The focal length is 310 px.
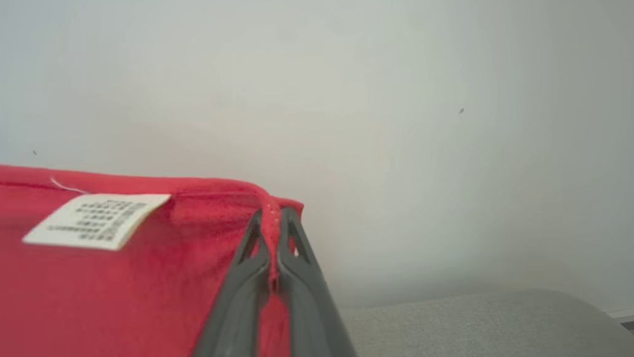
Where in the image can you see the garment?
[44, 292]

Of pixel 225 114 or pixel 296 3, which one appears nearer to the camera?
pixel 296 3

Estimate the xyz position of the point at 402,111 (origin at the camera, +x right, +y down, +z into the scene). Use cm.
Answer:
(11.0, -8.6, 41.1)

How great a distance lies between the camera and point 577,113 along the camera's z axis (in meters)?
0.423

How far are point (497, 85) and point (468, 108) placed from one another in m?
0.041

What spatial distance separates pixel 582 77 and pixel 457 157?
0.168 metres

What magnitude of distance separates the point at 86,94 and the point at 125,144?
7.8 centimetres

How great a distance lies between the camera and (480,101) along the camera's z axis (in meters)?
0.411

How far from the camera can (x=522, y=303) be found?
0.348 m

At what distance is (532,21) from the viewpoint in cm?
37.6

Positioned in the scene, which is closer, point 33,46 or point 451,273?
point 33,46

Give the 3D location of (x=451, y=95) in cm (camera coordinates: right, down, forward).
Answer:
(16.8, -10.3, 40.7)

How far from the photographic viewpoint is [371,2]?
1.182 feet

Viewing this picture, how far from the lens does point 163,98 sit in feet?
1.264

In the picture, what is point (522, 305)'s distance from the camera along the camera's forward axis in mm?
344

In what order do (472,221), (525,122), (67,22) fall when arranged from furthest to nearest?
1. (472,221)
2. (525,122)
3. (67,22)

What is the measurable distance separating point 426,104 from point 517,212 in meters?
0.234

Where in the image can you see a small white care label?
(96, 220)

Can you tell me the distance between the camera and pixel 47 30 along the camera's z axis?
34.6cm
